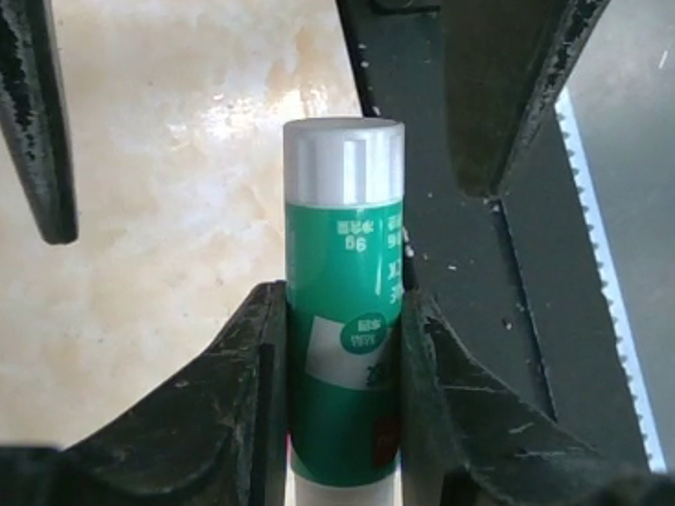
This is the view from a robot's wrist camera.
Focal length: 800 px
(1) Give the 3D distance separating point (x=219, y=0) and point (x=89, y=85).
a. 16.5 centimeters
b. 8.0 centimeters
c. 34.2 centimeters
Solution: b
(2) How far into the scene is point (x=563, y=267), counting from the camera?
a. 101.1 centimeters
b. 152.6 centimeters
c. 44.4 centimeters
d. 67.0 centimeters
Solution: c
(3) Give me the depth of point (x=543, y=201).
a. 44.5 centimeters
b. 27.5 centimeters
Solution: a
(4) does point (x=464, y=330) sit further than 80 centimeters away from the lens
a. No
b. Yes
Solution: a
